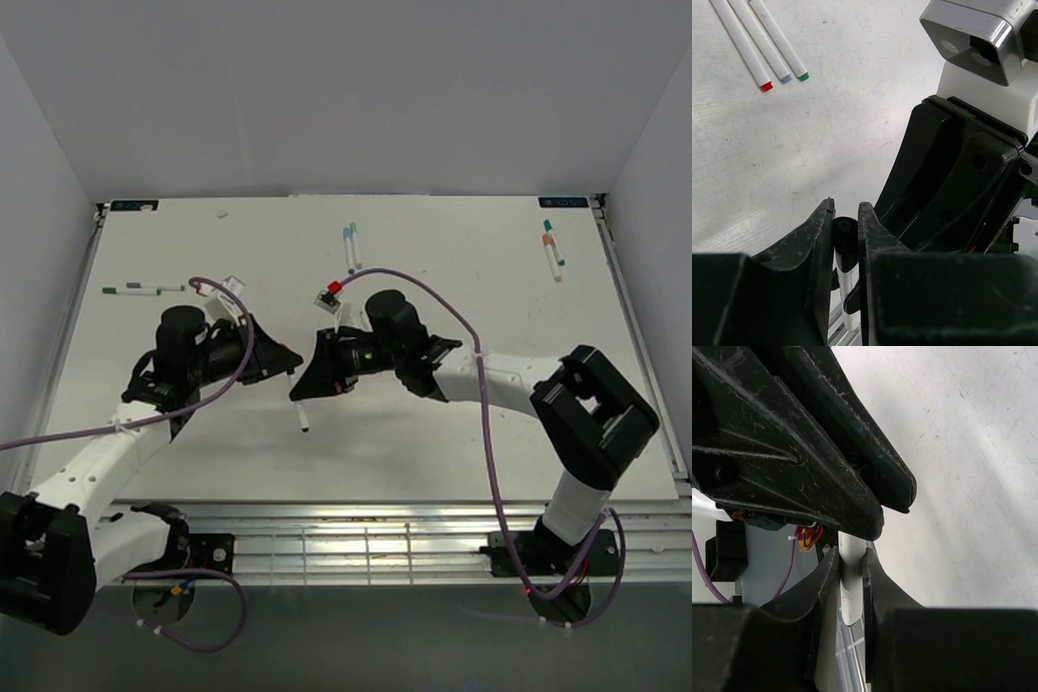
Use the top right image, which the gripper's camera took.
Operator: Let me know the depth of the black pen cap at (845, 230). A rough figure will do.
Robot: 127 millimetres, roughly.
Operator: Between the spot at (771, 233) and the spot at (816, 97), which is at greater depth?
Robot: That's the spot at (816, 97).
Operator: Range to the spot at (717, 61)? A rough figure will do.
Robot: 255 millimetres from the camera.
Operator: Is the spot at (1027, 80) in front of the spot at (919, 244), as seen from the camera? True or false?
Robot: True
Operator: What's the distance to the spot at (933, 308) from the camera position? A rough figure will do.
Robot: It's roughly 30 millimetres from the lens.
Operator: Tell me the distance from the viewpoint to the spot at (751, 163). A rough figure will do.
Robot: Somewhere near 275 millimetres.
Operator: Now find how far the spot at (919, 244) is from the black pen cap at (845, 230). A rough figure will do.
Robot: approx 49 millimetres
Operator: The spot at (933, 308) and the spot at (717, 61): distance? A rough figure will do.
Robot: Around 291 millimetres, point to point.
